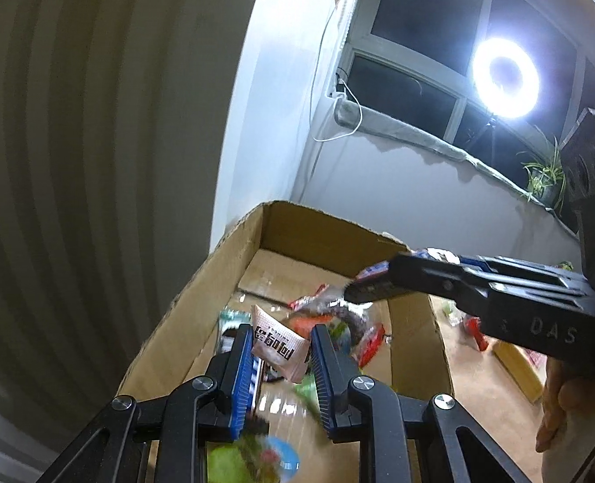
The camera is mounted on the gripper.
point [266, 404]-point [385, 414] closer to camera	point [385, 414]
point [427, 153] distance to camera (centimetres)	72
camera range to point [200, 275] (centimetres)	16
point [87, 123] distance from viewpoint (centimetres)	14
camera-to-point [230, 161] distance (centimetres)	16
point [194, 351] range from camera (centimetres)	16
